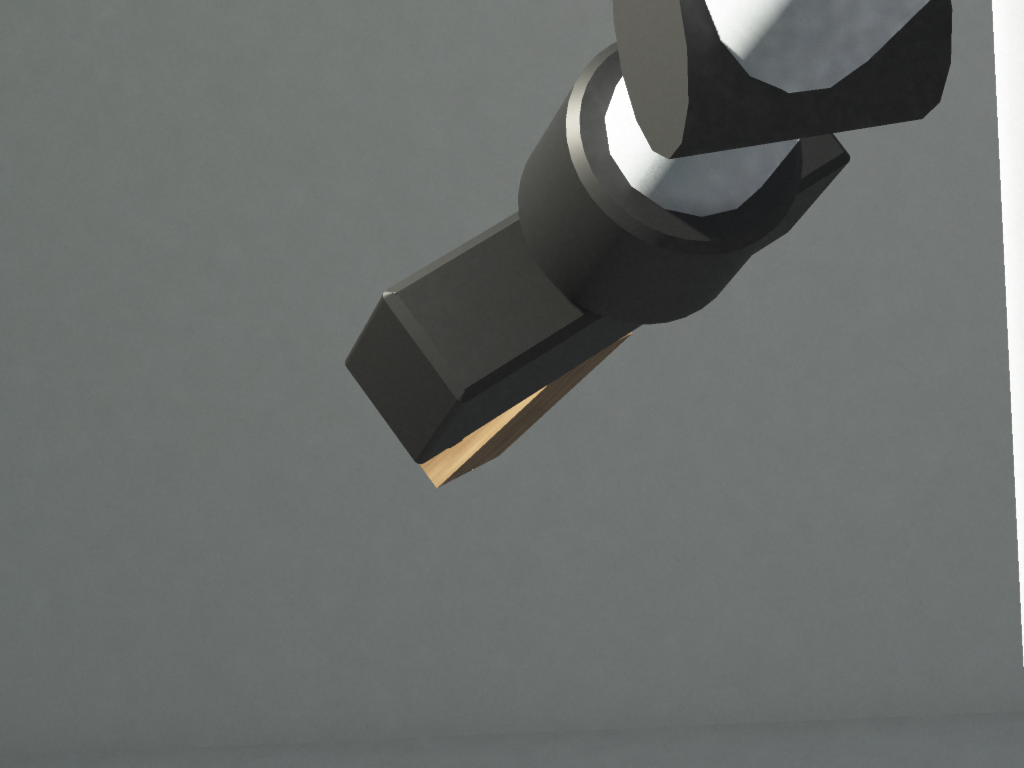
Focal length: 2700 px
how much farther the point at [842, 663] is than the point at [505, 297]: 9.4 feet
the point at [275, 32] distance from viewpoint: 11.6 feet
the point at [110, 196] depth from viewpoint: 11.9 feet
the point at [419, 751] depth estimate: 12.2 feet
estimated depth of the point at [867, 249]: 11.4 feet
